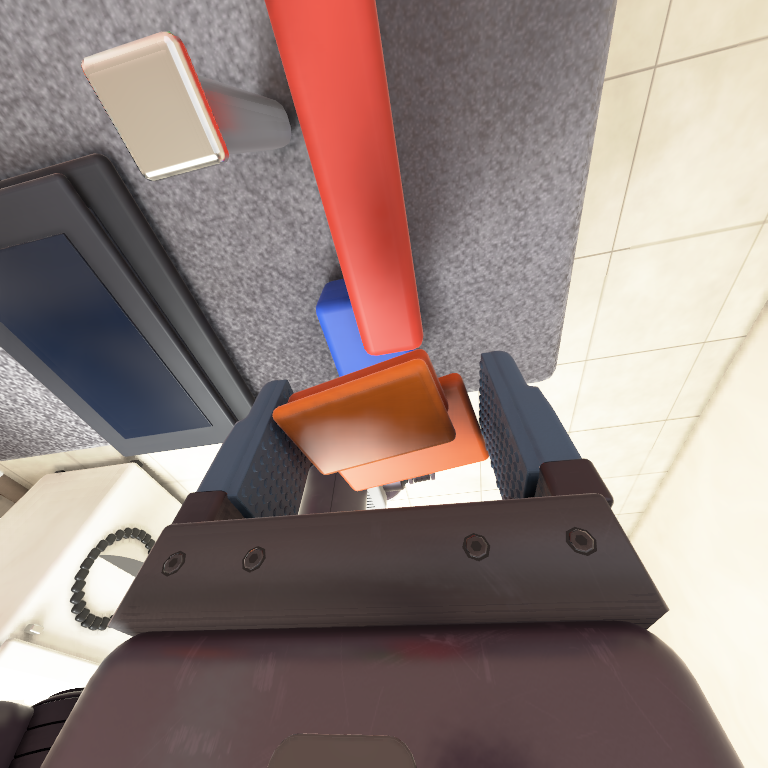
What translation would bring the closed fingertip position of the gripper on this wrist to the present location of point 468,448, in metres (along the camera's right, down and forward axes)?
(0.035, 0.021, 0.005)

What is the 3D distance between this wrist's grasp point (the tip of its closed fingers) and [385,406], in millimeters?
33

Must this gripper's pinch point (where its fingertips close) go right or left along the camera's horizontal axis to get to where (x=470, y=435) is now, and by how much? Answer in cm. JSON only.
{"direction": "right", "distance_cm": 3.4}

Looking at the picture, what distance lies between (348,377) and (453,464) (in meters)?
0.068

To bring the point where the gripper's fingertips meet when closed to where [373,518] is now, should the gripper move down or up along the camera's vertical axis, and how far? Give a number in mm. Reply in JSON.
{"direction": "down", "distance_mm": 20}

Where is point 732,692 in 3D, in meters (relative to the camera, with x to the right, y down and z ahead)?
(1.765, 1.563, 1.584)

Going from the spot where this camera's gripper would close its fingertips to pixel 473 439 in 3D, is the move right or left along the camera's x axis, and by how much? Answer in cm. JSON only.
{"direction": "right", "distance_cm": 3.6}

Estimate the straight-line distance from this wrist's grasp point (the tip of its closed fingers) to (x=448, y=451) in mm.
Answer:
35

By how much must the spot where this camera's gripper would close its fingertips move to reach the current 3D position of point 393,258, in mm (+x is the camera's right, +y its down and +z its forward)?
(3, -73, 33)

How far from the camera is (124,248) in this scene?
0.227 meters

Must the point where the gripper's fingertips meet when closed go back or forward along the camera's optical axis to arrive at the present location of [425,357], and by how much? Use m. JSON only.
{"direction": "back", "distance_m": 0.030}

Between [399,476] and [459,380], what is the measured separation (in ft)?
0.198

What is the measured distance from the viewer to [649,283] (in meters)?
1.121

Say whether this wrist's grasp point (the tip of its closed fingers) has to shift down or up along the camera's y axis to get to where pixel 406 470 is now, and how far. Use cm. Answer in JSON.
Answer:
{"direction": "down", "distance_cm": 3.3}

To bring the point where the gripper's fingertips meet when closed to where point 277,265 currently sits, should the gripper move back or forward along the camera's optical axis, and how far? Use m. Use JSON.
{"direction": "forward", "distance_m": 0.114}

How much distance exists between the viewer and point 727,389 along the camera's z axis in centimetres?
136.1

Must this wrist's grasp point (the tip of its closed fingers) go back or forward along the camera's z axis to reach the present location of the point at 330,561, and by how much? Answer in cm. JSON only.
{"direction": "back", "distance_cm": 7.2}

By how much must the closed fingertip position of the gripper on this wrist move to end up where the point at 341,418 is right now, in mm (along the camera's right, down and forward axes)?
(-16, 4, -29)

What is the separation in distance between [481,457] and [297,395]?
0.277 ft

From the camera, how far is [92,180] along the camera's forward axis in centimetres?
20.1
